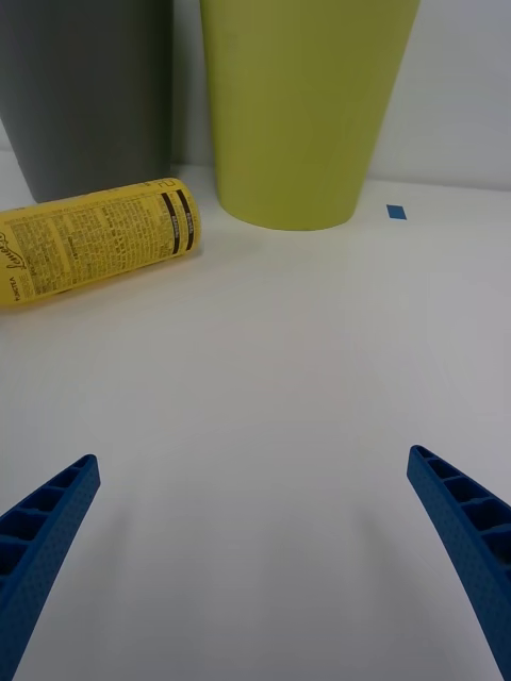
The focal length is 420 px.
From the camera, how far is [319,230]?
431 mm

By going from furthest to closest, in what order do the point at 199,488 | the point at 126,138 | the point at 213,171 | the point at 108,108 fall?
the point at 213,171
the point at 126,138
the point at 108,108
the point at 199,488

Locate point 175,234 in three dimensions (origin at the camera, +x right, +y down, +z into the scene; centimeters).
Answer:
(-6.3, -8.6, 33.5)

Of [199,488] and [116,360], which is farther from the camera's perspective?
[116,360]

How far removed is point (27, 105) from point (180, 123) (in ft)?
0.679

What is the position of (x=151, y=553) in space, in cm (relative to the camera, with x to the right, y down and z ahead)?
(-4.4, 9.2, 18.0)

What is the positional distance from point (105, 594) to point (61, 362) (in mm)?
147

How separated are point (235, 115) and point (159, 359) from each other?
23.8 centimetres

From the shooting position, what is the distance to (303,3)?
291 mm

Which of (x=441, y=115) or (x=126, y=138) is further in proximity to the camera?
(x=441, y=115)

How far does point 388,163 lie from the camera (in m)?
0.545

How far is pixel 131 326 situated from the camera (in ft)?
0.973

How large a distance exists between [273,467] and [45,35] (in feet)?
1.179

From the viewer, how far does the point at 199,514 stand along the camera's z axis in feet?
0.637

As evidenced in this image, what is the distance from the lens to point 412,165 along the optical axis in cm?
54.3

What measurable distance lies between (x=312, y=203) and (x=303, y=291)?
0.379 ft

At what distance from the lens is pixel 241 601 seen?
0.549 ft

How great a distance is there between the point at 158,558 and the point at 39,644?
1.94 inches

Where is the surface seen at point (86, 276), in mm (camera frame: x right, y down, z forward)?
(-123, -48, 307)

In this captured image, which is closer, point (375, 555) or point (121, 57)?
point (375, 555)

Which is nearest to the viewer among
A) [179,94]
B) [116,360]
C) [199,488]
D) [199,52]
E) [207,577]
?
[207,577]

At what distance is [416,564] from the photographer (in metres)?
0.182

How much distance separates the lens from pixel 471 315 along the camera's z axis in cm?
32.9
